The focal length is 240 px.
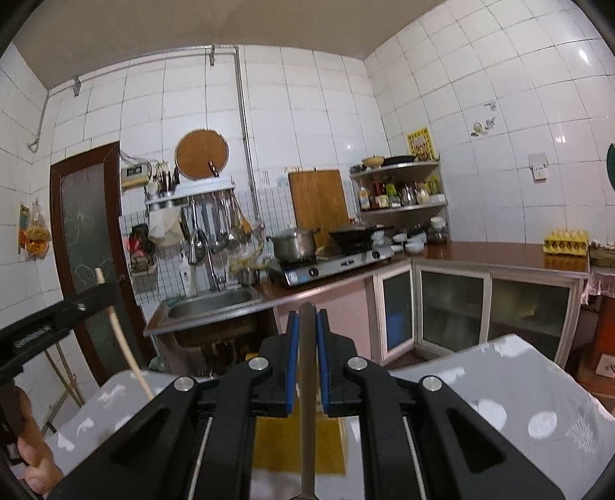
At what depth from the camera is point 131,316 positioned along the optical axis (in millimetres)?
1286

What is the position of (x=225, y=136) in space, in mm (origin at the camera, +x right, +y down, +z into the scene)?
(-573, -798, 1511)

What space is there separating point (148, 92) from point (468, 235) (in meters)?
2.65

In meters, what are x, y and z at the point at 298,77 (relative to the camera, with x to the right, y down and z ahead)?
(-0.078, -1.491, 1.720)

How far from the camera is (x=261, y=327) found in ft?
3.97

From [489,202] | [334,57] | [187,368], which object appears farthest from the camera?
[334,57]

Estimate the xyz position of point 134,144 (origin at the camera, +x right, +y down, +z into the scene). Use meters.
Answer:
(-1.183, -0.729, 1.244)

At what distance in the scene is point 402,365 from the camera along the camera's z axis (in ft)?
4.62

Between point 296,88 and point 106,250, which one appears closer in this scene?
point 106,250

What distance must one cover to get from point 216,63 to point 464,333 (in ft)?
8.50

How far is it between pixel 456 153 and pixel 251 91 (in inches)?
64.40

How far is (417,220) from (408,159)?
532 millimetres

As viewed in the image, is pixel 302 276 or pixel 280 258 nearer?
pixel 302 276

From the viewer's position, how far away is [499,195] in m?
1.25

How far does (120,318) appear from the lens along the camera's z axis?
1.25 metres

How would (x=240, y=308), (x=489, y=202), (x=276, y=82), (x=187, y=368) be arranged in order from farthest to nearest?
(x=276, y=82), (x=489, y=202), (x=187, y=368), (x=240, y=308)

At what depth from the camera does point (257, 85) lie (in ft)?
5.17

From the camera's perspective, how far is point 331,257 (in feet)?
4.56

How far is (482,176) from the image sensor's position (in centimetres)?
134.1

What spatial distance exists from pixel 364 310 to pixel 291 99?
5.520 feet

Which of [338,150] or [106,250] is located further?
[338,150]

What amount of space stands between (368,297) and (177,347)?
111.8cm

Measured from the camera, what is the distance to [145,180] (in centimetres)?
126.9
